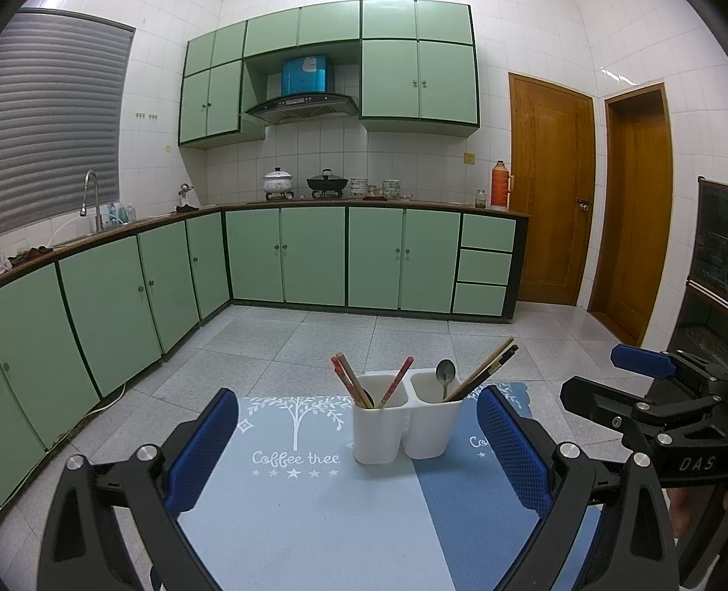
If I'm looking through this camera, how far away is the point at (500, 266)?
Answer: About 73.0 inches
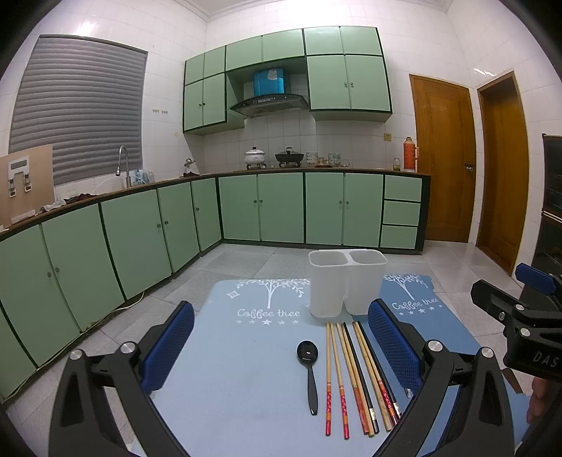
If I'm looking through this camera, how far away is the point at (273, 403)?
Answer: About 9.3 inches
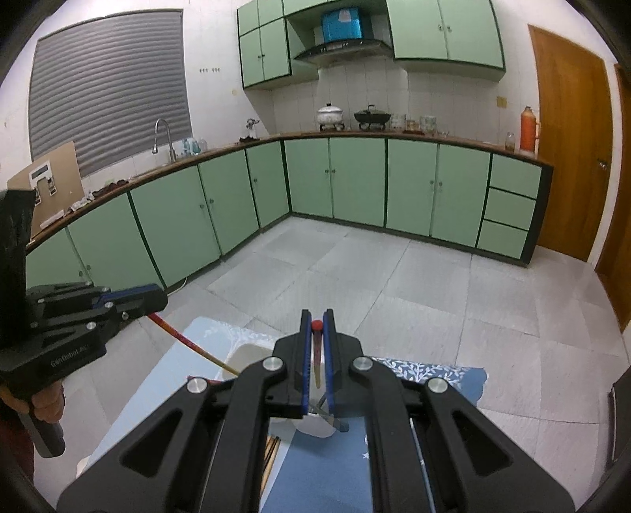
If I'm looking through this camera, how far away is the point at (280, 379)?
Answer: About 2.9 inches
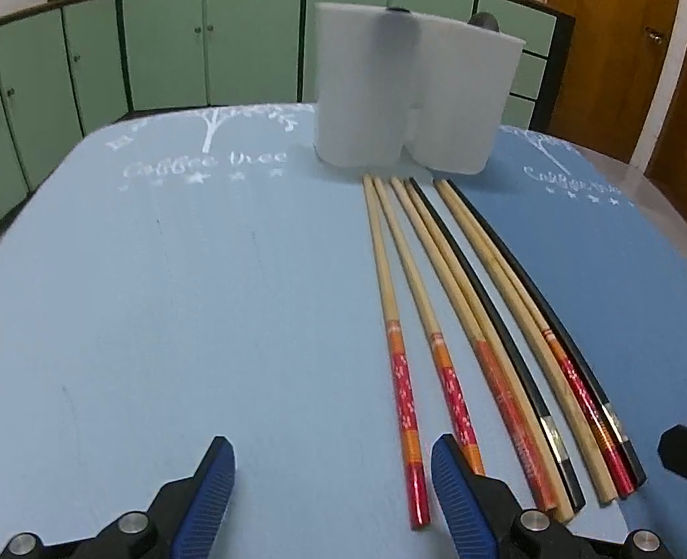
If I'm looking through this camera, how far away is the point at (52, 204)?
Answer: About 9.8 inches
